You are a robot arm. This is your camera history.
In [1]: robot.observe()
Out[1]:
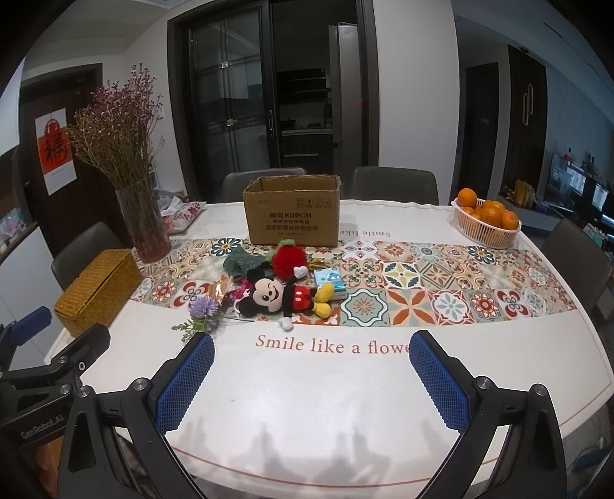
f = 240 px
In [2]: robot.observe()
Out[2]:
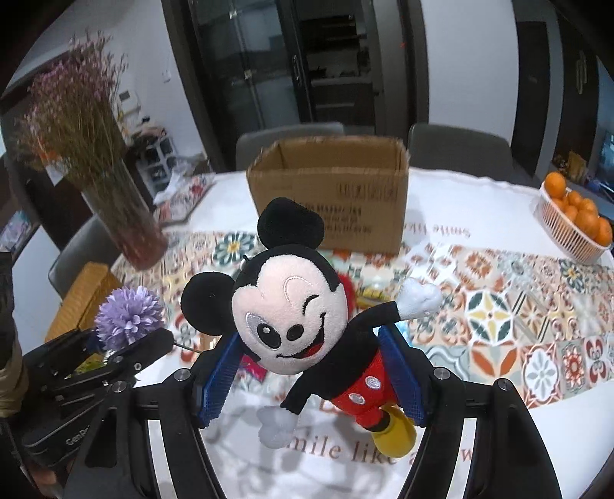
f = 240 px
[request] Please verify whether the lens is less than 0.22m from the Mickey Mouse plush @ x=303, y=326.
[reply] Yes.
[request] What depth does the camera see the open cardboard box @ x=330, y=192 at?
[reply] 0.316m.
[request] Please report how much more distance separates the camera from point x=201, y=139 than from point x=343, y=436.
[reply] 1.270m.
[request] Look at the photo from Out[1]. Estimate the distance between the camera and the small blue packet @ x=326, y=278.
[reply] 0.465m.
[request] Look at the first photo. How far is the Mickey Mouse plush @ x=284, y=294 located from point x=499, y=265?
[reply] 0.579m.
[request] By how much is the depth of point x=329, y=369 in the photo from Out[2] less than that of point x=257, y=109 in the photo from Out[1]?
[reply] 1.366m.
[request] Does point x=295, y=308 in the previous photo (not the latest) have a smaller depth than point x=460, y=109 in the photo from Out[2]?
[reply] Yes.
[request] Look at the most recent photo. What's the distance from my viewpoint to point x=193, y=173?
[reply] 1.534m.
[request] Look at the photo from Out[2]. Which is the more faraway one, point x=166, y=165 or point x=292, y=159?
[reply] Point x=166, y=165.
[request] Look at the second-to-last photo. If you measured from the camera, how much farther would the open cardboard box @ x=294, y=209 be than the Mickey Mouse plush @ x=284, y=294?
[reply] 0.135m.
